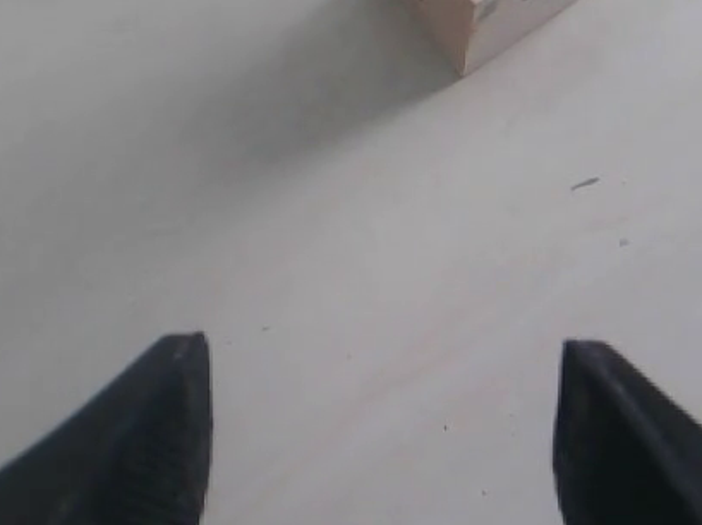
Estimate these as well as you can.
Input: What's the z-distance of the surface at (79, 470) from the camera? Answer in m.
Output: Approximately 0.084 meters.
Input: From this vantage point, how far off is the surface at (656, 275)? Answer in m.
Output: Approximately 0.387 meters.
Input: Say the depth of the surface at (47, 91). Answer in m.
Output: Approximately 0.424 meters.
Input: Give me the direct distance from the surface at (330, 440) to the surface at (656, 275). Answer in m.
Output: Approximately 0.166 meters.
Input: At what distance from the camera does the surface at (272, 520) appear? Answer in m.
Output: Approximately 0.382 meters.
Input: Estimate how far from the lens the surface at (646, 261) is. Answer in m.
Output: Approximately 0.389 meters.
